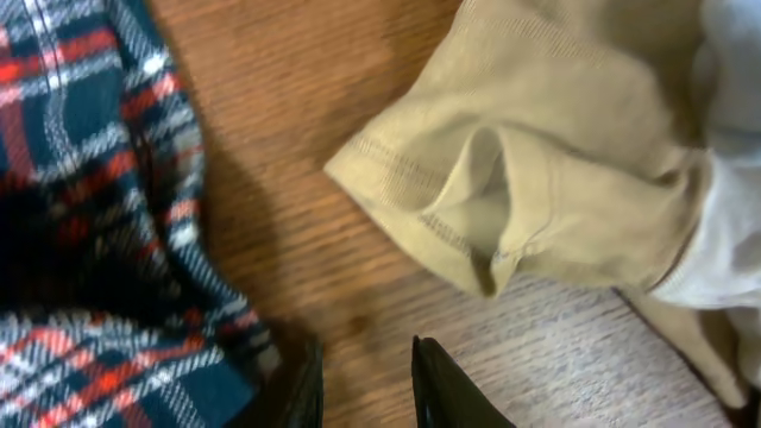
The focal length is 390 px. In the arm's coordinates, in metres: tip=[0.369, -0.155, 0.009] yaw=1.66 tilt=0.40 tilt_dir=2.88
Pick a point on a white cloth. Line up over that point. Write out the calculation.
White cloth: pixel (725, 213)
Where the gripper would land: (366, 326)
Error right in the picture ≈ 0.086 m
Error up in the picture ≈ 0.036 m
Picture right, in the arm's axes = (cos(yaw), sin(yaw)) = (cos(1.66), sin(1.66)) = (-0.089, 0.996)
Picture up, in the arm's axes = (-sin(yaw), cos(yaw)) = (-0.996, -0.089)
Move = error right × picture right + error up × picture up = 0.086 × (-0.089, 0.996) + 0.036 × (-0.996, -0.089) = (-0.044, 0.082) m
Target = tip + move = (0.369, -0.155) + (-0.044, 0.082) = (0.325, -0.073) m
Distance to move = √((-0.044)² + 0.082²) = 0.093 m
Lined up to begin with (within 0.02 m)? 0.093 ≥ 0.02, so no
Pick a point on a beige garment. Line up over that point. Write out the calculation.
Beige garment: pixel (560, 177)
Where the gripper would land: (366, 326)
Error right in the picture ≈ 0.040 m
Error up in the picture ≈ 0.044 m
Picture right, in the arm's axes = (cos(yaw), sin(yaw)) = (cos(1.66), sin(1.66)) = (-0.089, 0.996)
Picture up, in the arm's axes = (-sin(yaw), cos(yaw)) = (-0.996, -0.089)
Move = error right × picture right + error up × picture up = 0.040 × (-0.089, 0.996) + 0.044 × (-0.996, -0.089) = (-0.047, 0.036) m
Target = tip + move = (0.369, -0.155) + (-0.047, 0.036) = (0.322, -0.119) m
Distance to move = √((-0.047)² + 0.036²) = 0.059 m
Lined up to begin with (within 0.02 m)? 0.059 ≥ 0.02, so no
